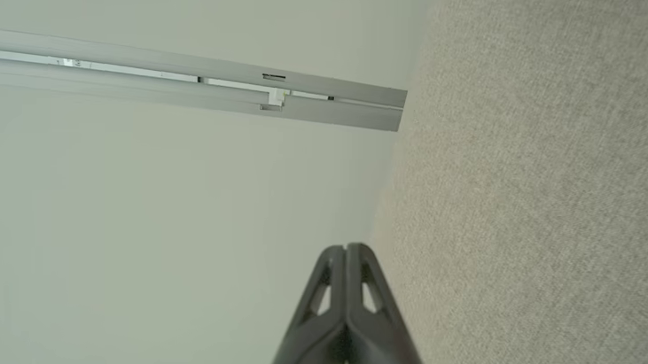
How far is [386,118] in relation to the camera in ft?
2.257

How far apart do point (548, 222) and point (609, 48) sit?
0.263 ft

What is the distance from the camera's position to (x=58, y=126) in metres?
0.613

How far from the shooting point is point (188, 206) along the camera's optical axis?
697mm

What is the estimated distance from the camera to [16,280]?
2.297 feet

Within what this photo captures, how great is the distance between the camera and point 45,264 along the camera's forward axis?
0.698 meters

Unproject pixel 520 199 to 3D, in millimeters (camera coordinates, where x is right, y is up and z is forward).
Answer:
(104, -10, 229)

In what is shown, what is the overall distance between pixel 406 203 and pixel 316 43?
1.084 feet

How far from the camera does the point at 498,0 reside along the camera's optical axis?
0.937ft

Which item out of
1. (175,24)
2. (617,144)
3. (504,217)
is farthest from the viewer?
(175,24)

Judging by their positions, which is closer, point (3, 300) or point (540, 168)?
point (540, 168)

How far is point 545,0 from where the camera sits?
9.34 inches

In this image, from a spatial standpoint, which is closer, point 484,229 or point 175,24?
point 484,229

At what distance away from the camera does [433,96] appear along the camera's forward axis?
1.215ft

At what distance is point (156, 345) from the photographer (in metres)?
0.802

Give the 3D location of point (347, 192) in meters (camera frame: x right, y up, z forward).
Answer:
(0.038, -0.019, 0.731)

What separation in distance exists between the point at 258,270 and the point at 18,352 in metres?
0.464

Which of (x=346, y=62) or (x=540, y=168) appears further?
(x=346, y=62)

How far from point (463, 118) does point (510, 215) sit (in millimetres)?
97

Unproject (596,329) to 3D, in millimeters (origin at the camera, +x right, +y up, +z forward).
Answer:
(109, -59, 167)

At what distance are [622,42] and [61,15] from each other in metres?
0.600

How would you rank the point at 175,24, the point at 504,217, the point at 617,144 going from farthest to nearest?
1. the point at 175,24
2. the point at 504,217
3. the point at 617,144

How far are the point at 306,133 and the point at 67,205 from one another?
0.378 m
